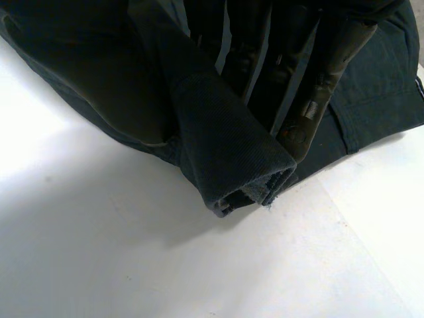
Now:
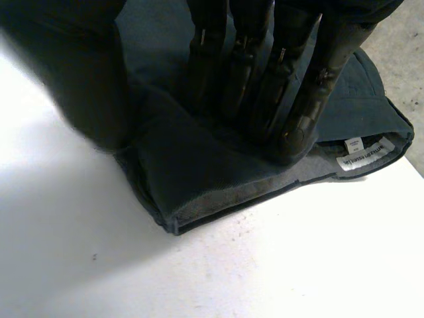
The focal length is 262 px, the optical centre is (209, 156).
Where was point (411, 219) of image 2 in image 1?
out of view
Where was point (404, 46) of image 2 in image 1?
out of view
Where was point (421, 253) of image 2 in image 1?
out of view
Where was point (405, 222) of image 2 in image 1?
out of view
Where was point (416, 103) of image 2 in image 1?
out of view
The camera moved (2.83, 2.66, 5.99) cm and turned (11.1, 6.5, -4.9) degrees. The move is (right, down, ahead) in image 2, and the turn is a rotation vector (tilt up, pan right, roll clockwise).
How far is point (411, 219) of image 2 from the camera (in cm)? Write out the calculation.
In image 1: out of view, so can't triangulate
Estimated depth ≈ 31.6 cm
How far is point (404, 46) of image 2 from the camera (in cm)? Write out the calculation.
In image 1: out of view, so can't triangulate
Estimated depth ≈ 53.1 cm
